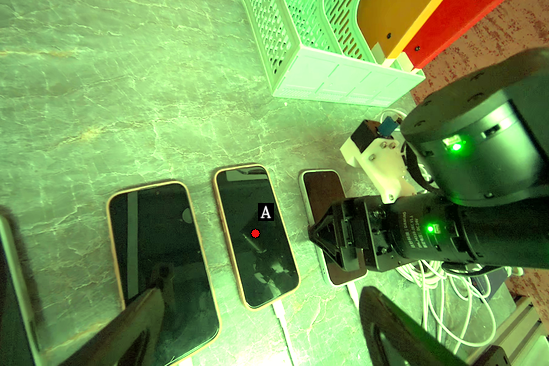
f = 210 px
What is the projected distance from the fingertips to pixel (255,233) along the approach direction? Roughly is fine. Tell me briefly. Still 13 cm.
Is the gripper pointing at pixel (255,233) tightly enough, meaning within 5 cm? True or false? False
